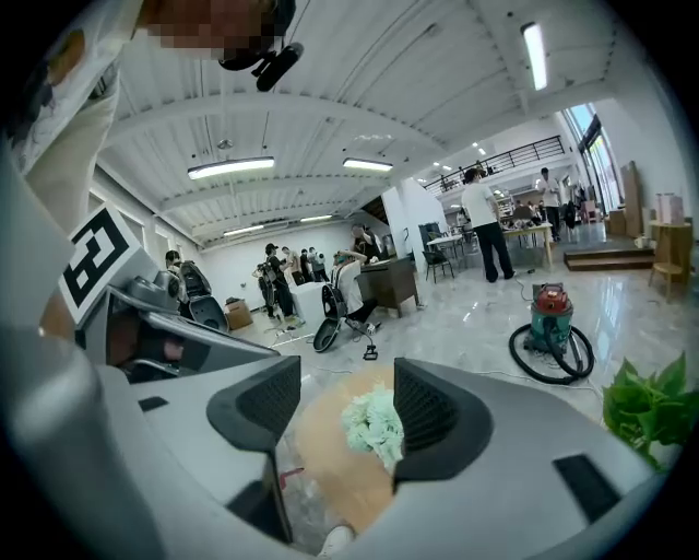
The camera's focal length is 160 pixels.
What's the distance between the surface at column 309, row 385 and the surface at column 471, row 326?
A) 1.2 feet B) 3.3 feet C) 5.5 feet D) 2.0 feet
C)

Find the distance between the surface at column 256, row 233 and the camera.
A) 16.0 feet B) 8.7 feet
A)

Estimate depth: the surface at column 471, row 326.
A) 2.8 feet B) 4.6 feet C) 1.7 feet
B)

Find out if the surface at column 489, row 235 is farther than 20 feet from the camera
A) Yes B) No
B)

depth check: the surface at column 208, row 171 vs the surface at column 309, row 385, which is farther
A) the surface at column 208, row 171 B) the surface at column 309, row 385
A)

